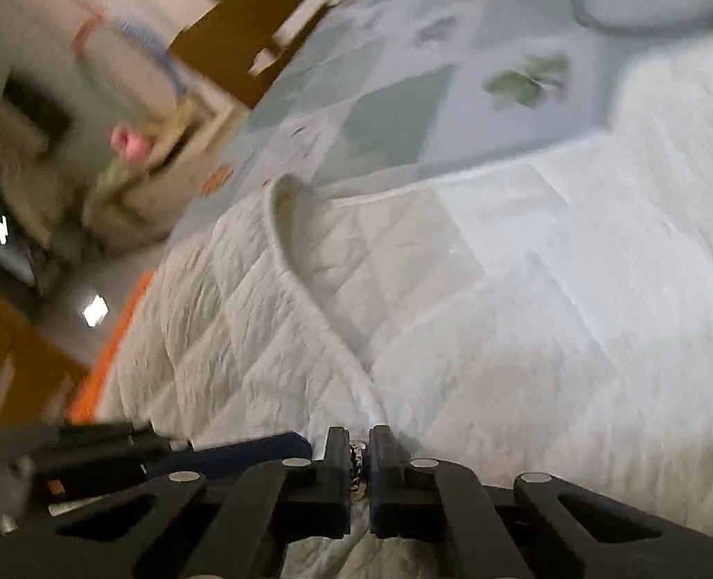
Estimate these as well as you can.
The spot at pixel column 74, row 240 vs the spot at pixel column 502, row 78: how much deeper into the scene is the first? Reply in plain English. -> Close to 397.5 cm.
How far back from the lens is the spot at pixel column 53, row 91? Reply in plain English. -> I'd estimate 311.3 cm.
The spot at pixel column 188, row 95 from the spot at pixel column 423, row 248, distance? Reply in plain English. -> Best guess: 292.7 cm.
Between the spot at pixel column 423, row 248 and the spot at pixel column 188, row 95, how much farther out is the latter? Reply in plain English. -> It's 251.8 cm farther away.
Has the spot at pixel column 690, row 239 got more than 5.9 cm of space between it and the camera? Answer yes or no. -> Yes.
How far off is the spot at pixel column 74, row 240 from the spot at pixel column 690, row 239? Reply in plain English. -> Close to 494.5 cm.
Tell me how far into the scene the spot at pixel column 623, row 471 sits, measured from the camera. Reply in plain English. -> Looks like 10.4 cm.
